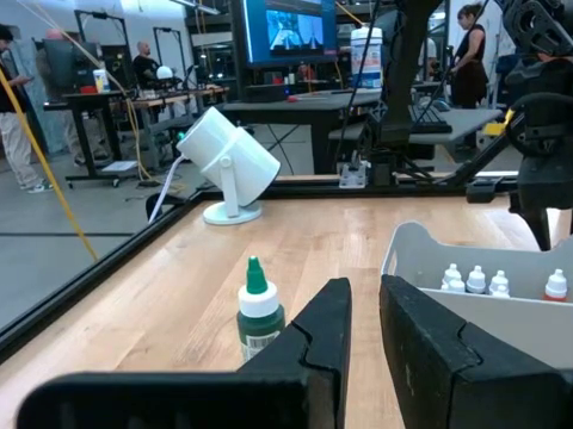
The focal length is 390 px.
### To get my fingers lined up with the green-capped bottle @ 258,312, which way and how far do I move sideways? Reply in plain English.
Relative to the jaws, the side-to-side position of the green-capped bottle @ 258,312 is 0.057 metres left.

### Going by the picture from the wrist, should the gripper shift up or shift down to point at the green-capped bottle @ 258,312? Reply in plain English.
Seen from the hand camera, aiming at the green-capped bottle @ 258,312 calls for a shift down.

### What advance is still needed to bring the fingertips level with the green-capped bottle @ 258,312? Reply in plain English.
The gripper's remaining advance to be level with the green-capped bottle @ 258,312 is 0.131 metres.

